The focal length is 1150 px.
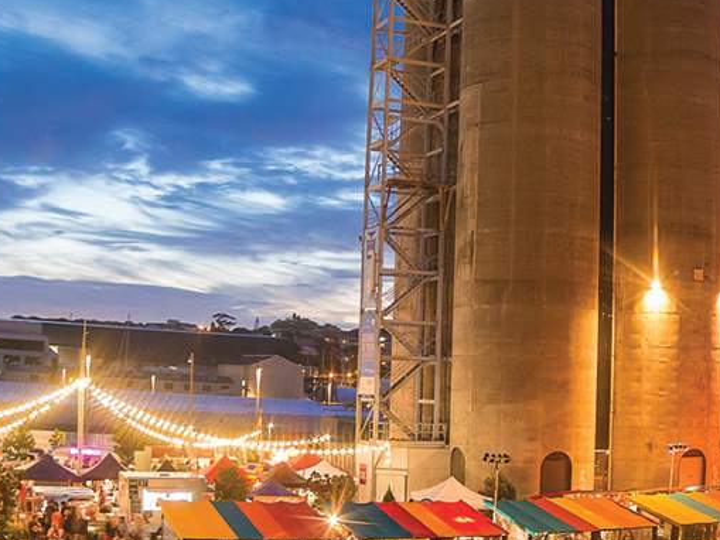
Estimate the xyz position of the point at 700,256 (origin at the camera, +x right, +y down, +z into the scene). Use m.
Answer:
(15.79, -0.63, 52.62)

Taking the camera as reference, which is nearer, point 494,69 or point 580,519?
point 580,519

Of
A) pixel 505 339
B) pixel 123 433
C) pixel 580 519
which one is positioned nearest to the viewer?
pixel 580 519

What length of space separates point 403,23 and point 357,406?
18192 mm

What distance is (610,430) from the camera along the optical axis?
5225cm

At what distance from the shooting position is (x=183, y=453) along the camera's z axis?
56449mm

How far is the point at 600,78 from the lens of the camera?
5203 cm

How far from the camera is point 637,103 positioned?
53.8 meters

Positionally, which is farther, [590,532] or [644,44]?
[644,44]

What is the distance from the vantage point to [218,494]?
41843mm

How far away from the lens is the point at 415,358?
177ft

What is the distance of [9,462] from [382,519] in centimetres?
2164

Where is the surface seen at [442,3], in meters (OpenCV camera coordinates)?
(4.12, -13.10, 57.78)

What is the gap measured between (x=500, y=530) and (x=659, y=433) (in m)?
20.6

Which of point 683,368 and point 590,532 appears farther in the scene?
point 683,368

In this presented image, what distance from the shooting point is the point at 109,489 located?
4339 cm

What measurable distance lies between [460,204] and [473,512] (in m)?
19.9

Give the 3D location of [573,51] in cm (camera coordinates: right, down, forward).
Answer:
(932, -947, 5037)

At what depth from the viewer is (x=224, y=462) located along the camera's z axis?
46.3 meters

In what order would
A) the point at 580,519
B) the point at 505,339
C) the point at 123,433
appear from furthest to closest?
1. the point at 123,433
2. the point at 505,339
3. the point at 580,519

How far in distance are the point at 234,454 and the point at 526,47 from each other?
24.4 m

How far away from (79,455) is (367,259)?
53.1ft

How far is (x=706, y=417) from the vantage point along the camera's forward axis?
2079 inches
